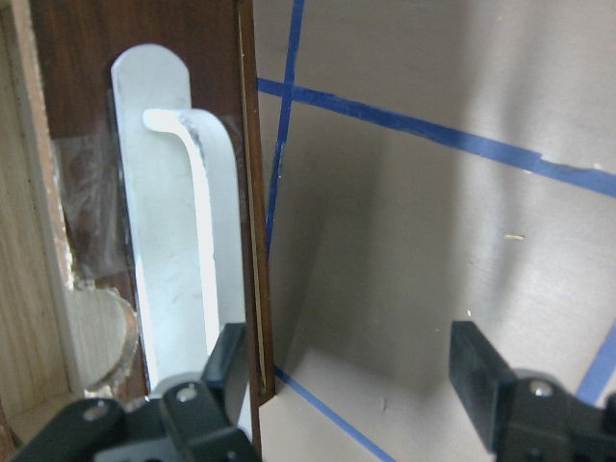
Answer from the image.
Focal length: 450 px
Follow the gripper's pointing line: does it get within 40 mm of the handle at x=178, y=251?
no
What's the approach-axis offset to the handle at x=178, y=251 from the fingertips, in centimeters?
1
